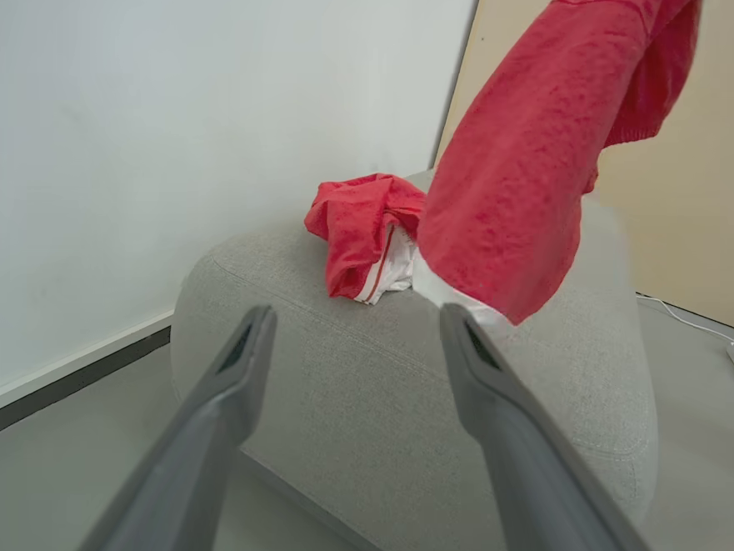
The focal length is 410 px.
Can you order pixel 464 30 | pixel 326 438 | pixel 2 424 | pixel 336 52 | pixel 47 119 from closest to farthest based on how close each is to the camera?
1. pixel 326 438
2. pixel 47 119
3. pixel 2 424
4. pixel 336 52
5. pixel 464 30

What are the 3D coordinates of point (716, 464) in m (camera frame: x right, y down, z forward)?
(0.693, 0.375, 0.788)

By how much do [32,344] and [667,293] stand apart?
1769mm

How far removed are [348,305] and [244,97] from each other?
1.662 ft

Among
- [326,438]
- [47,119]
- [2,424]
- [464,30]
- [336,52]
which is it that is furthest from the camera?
[464,30]

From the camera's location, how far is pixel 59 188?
1.663ft

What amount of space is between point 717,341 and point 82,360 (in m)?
1.694

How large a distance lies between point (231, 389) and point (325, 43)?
3.067 feet

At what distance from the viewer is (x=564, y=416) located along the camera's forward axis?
1.158 ft

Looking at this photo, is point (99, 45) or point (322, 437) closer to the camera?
point (322, 437)

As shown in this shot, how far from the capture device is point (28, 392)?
0.549 m

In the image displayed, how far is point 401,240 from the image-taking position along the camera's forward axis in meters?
0.443

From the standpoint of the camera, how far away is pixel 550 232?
0.673 feet

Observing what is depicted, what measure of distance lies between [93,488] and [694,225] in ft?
5.567

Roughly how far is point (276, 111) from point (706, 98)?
125.8 cm

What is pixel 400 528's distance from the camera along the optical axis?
403 mm

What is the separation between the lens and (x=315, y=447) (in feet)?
1.383

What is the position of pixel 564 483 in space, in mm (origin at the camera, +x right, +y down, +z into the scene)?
(30, 32, 61)

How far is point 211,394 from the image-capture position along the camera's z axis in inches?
3.03

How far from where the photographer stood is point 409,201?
1.459 ft

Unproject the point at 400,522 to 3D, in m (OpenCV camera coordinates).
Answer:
(0.034, 0.250, 0.399)

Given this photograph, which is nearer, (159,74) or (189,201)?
(159,74)
